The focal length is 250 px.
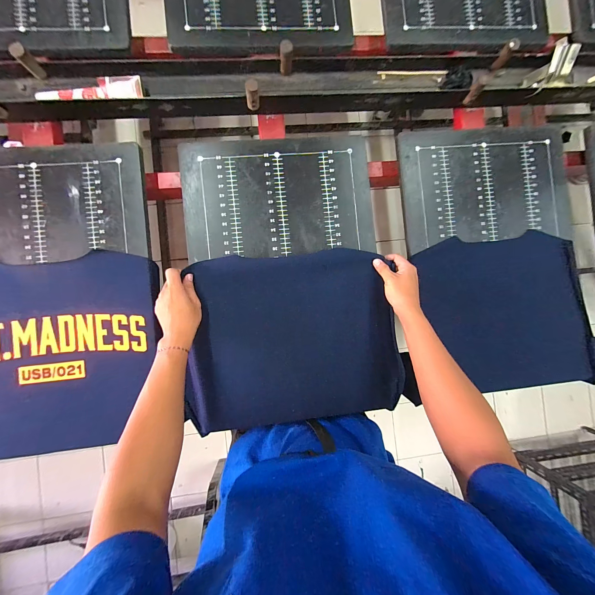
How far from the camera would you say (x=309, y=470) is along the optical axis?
0.371 m

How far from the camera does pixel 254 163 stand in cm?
53.8

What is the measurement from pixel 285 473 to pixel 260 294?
0.321 m

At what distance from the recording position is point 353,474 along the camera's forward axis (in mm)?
336

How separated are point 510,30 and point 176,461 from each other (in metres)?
1.136

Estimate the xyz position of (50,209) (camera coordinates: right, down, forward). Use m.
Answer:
(-0.492, -0.175, 0.505)

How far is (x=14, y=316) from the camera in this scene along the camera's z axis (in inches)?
19.56

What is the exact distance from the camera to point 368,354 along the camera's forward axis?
1.817 ft

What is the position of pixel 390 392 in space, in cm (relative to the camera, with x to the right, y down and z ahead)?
(20.1, 20.4, 54.4)

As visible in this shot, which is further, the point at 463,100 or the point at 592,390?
the point at 592,390

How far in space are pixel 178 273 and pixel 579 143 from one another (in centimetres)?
97.2

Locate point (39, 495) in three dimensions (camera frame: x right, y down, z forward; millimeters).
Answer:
(-1483, 1135, 1452)

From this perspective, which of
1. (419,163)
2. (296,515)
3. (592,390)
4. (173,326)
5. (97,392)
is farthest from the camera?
(592,390)

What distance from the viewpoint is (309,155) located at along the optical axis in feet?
1.785

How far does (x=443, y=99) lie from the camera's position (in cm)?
58.1

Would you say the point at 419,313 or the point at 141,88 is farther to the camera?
the point at 141,88

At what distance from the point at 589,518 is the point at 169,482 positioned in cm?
173.1

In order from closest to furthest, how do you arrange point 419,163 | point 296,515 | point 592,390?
point 296,515 < point 419,163 < point 592,390

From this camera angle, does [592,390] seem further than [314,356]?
Yes

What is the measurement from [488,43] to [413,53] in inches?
7.91

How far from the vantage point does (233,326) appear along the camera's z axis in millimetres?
527

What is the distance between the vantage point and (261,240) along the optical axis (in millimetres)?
533

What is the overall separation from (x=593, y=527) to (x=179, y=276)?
1889mm
